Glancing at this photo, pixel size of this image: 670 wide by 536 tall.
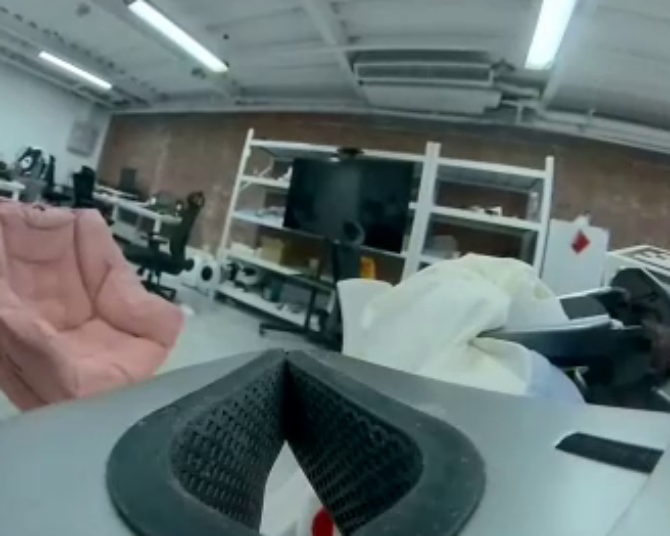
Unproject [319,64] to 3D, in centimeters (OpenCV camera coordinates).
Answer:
(-10.4, -227.8, 301.7)

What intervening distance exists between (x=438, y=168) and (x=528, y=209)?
957mm

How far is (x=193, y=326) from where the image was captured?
2.486 m

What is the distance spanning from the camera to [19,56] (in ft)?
8.599

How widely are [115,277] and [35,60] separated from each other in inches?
210.64

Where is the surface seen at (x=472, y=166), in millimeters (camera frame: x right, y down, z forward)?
(1170, -795, 2442)

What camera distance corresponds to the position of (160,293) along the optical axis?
2.706m

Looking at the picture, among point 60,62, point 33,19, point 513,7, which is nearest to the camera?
point 513,7

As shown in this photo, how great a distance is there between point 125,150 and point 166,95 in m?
1.438

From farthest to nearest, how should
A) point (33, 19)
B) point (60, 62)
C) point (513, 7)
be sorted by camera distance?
point (60, 62)
point (33, 19)
point (513, 7)

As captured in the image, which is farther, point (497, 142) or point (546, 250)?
point (497, 142)

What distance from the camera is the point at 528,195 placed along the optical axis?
9.211ft

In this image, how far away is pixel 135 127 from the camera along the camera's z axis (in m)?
4.749

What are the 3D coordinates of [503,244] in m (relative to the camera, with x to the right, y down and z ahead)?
(1.596, -0.173, 2.851)

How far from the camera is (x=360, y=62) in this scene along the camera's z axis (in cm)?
257.4

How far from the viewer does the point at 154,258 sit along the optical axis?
2.483m

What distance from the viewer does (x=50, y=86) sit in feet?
11.006

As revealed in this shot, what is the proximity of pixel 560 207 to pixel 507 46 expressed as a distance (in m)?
1.562

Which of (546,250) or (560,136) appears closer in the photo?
(546,250)

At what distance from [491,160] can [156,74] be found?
16.075 feet

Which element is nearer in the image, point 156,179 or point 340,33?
point 340,33

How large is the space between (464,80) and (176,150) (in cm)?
431.0

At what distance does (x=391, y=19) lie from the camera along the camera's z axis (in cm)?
209.9
